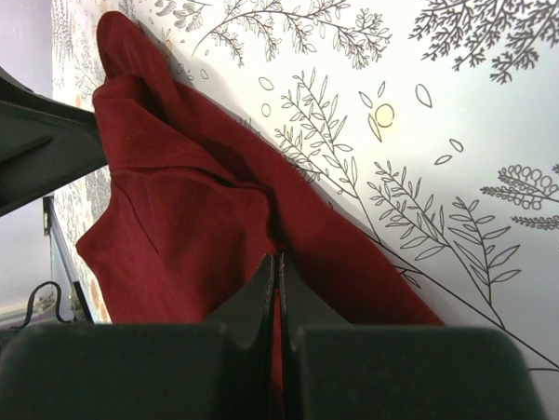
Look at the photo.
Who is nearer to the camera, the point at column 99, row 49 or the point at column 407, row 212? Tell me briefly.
The point at column 407, row 212 is in front.
